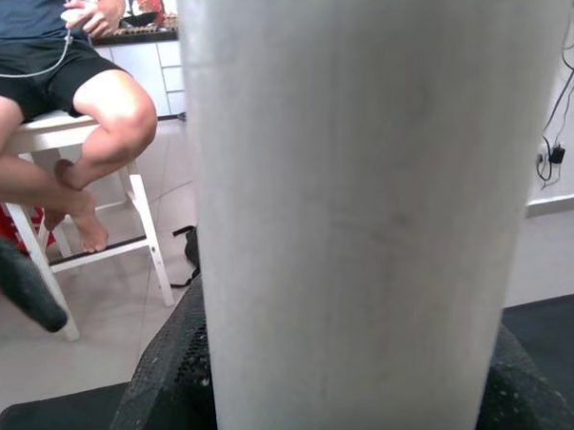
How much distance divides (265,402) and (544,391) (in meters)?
0.044

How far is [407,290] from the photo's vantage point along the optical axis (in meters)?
0.050

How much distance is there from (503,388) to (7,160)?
1.037 metres

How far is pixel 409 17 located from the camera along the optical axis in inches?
1.52

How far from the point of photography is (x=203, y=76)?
0.048m

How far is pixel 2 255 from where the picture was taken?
0.746 ft

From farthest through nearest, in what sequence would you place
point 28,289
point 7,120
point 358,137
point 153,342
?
point 7,120 > point 28,289 > point 153,342 > point 358,137

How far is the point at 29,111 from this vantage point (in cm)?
89.3

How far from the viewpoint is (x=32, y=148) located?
2.932ft

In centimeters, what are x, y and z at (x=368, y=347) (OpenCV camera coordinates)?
(1.1, 1.8, 5.3)

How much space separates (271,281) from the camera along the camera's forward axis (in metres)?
0.051

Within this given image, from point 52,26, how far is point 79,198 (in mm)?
434

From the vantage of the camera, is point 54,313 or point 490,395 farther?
point 54,313

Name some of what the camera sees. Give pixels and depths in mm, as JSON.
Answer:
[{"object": "leg", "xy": [359, 228], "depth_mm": 47}, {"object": "white stool", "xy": [66, 132], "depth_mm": 916}]

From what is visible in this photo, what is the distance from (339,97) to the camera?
1.64 inches

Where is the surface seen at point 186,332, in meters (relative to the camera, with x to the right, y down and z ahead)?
(-0.017, 0.020, 0.065)

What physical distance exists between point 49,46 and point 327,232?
3.698ft

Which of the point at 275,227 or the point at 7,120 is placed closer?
the point at 275,227
